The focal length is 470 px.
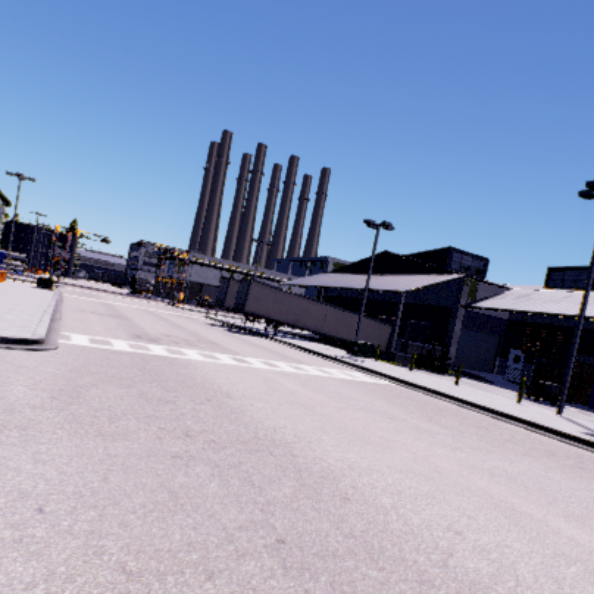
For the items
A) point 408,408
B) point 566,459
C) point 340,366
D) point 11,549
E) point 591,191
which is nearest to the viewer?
point 11,549

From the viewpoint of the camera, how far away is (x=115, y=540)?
4.27m

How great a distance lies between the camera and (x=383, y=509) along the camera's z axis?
620cm

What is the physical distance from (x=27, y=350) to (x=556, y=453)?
15.0m

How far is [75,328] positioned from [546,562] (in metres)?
19.8

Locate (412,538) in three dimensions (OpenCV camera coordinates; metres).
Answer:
(1.41, 2.97, 5.42)

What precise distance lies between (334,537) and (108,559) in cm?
243

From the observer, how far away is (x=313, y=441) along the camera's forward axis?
9082 mm

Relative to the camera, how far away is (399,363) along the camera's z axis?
34.9 m

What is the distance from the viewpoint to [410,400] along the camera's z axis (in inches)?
693

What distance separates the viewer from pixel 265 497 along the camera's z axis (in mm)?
5891

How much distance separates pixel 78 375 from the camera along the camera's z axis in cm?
1120

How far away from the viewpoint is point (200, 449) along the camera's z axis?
7.38 meters

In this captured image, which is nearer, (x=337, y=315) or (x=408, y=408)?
(x=408, y=408)

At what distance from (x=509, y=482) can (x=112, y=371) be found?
9.94 m

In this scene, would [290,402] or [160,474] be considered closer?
[160,474]

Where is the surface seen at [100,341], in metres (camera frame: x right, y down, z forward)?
(-7.39, 1.81, 17.83)

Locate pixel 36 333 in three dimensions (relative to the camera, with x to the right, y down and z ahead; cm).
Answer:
(-820, 123, 1495)

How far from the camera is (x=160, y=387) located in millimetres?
11592

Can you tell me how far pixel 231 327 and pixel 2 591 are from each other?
42.2 meters

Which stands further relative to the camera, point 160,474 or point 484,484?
point 484,484

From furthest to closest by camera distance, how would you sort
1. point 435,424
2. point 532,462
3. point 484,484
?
point 435,424 → point 532,462 → point 484,484

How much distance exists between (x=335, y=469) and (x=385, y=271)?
1683 inches
